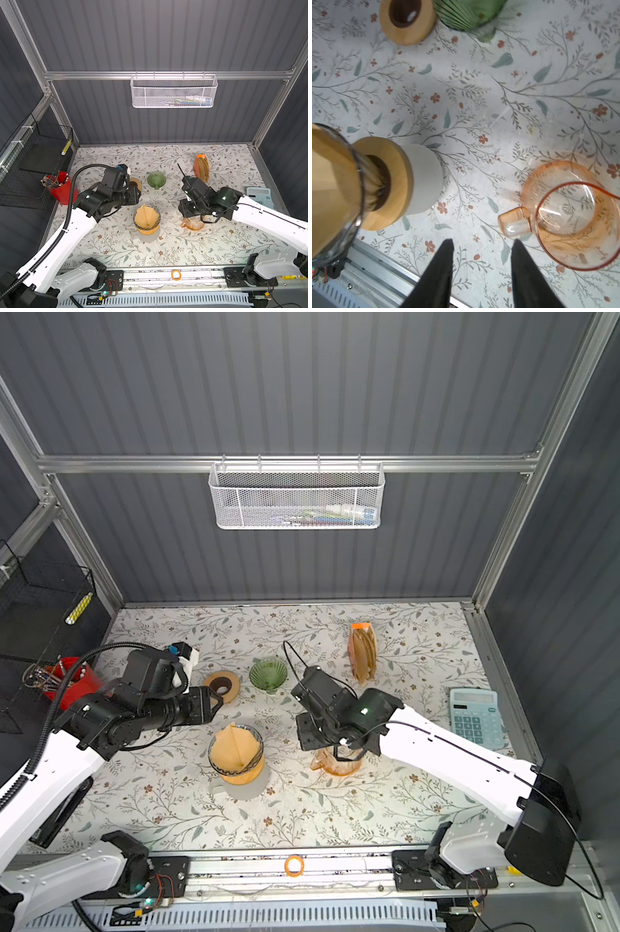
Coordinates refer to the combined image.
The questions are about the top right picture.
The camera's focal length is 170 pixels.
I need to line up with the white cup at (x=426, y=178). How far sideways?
I'd say 7.0 centimetres left.
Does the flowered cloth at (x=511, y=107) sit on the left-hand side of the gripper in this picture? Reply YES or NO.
NO
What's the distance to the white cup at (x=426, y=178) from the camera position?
I'd say 22.1 centimetres.
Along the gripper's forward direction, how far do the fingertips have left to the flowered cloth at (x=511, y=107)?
19.5 centimetres forward.
